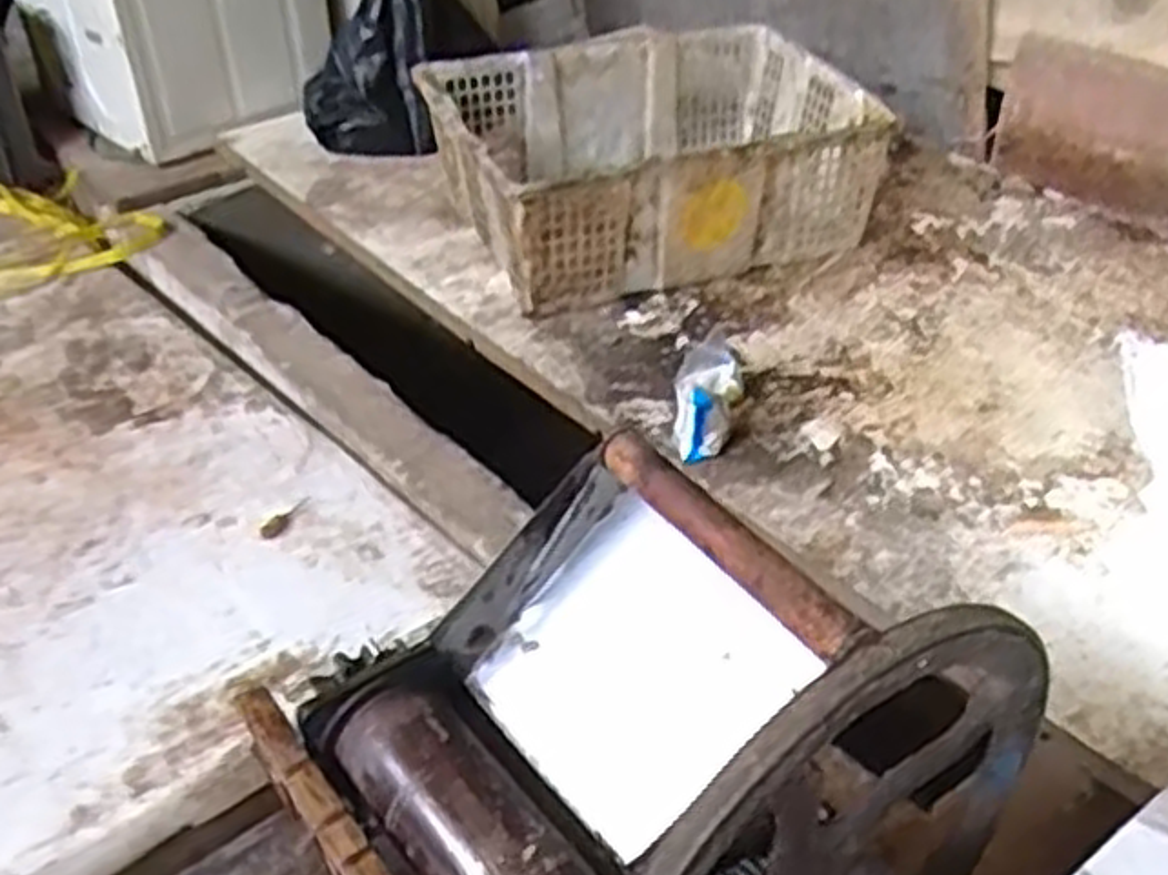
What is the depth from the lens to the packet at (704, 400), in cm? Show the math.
Edges: (711, 337), (706, 459)
Real size across the line of sight ~ 11.5 cm
Size in pixels = sqrt((711 - 706)**2 + (459 - 337)**2) = 122 px
Focal length ~ 1160 px
Distance from the camera = focal length * real size / size in pixels = 1160 * 11.5 / 122 = 109.3 cm
